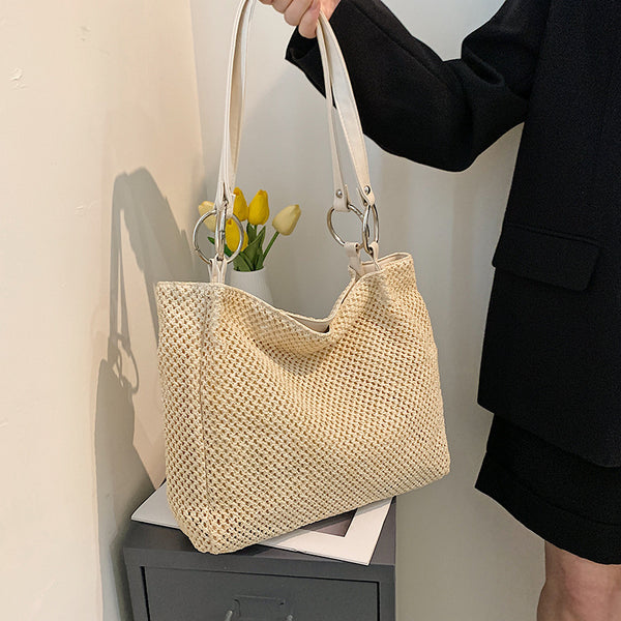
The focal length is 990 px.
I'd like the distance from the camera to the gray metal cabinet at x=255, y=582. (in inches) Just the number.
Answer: 53.1
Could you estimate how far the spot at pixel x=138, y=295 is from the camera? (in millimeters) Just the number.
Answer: 1467
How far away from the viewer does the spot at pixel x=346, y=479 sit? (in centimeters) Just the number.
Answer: 134.6
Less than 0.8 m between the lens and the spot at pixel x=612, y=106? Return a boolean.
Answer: False
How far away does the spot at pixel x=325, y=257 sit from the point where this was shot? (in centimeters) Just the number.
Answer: 177.8
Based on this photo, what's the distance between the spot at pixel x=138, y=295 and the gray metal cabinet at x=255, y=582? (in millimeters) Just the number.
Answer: 446
